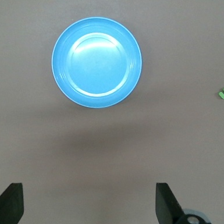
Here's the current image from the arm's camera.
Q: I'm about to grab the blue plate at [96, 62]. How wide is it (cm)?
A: Approx. 19.9 centimetres
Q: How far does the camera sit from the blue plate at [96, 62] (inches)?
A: Approx. 20.1 inches
